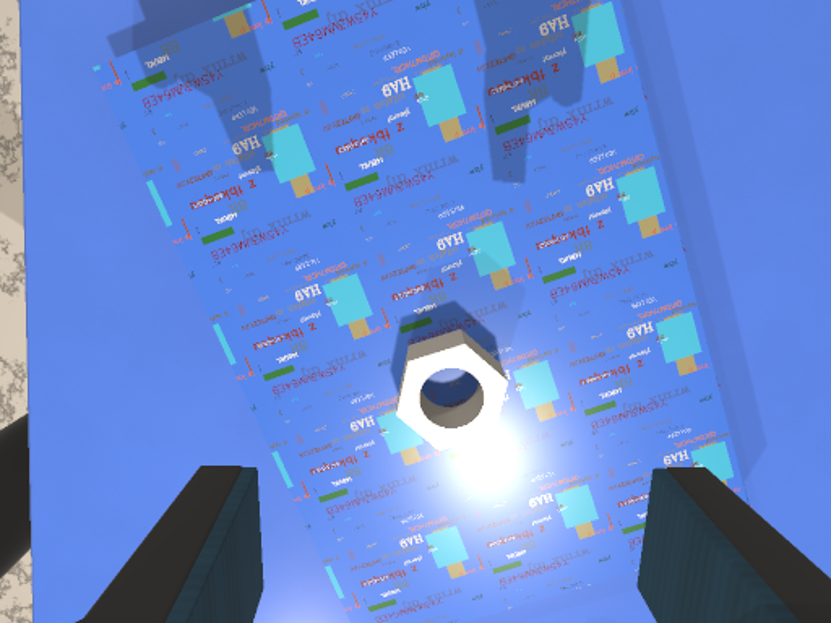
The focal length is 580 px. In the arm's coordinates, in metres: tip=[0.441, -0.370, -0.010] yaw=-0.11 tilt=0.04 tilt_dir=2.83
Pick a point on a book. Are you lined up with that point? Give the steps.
Book: pixel (421, 229)
Spot straight below the gripper: (437, 355)
Offset right in the picture ≈ -0.005 m
Offset up in the picture ≈ 0.038 m
Picture right, in the arm's axes = (cos(yaw), sin(yaw)) = (cos(-0.11), sin(-0.11)) = (0.994, -0.110)
Picture up, in the arm's axes = (-sin(yaw), cos(yaw)) = (0.110, 0.994)
Move = offset right · picture right + offset up · picture up = -0.005 · (0.994, -0.110) + 0.038 · (0.110, 0.994) = (-0.001, 0.038) m
Goal = tip + move = (0.441, -0.370) + (-0.001, 0.038) = (0.440, -0.332) m
Distance to move = √((-0.001)² + 0.038²) = 0.038 m
Lined up (within 0.02 m)? 0.038 ≥ 0.02, so no
